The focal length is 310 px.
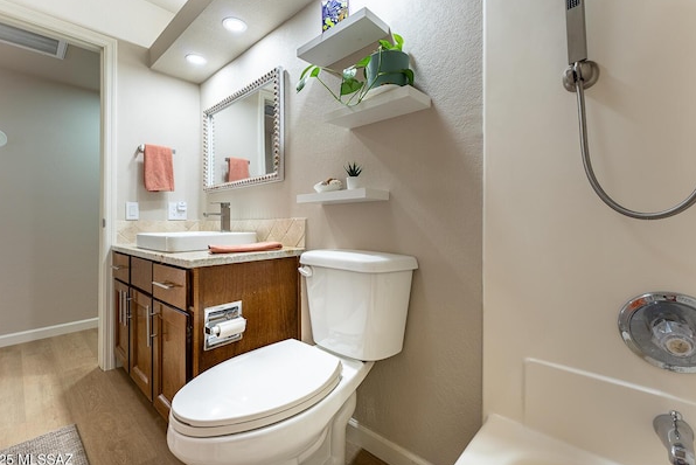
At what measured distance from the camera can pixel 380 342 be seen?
42.6 inches

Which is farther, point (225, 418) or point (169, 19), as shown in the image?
point (169, 19)

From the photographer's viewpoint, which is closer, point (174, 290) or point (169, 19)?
point (174, 290)

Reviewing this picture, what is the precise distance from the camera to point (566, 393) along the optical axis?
816 millimetres

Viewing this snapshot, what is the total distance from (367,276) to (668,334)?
0.73 m

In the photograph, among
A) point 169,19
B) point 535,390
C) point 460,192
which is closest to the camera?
point 535,390

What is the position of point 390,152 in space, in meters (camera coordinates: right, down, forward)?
(0.16, -0.31, 1.22)

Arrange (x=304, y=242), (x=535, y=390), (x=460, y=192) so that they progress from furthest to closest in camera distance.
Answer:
(x=304, y=242)
(x=460, y=192)
(x=535, y=390)

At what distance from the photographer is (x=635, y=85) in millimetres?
738

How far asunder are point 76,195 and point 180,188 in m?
1.18

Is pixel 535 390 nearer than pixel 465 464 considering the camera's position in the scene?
No

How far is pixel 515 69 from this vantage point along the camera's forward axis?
0.91 meters

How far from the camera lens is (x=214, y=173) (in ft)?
7.27

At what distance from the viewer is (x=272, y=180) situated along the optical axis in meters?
1.72

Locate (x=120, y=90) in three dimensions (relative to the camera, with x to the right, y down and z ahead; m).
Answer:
(-1.46, -0.91, 1.99)

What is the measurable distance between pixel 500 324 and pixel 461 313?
12cm

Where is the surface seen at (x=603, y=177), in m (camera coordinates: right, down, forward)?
(0.62, -0.14, 0.78)

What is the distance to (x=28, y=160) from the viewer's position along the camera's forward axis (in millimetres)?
2409

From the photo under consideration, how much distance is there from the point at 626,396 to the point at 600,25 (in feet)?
2.93

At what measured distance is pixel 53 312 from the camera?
8.29 feet

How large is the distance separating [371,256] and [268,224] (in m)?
0.86

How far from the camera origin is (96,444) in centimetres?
129

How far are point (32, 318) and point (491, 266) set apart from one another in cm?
332
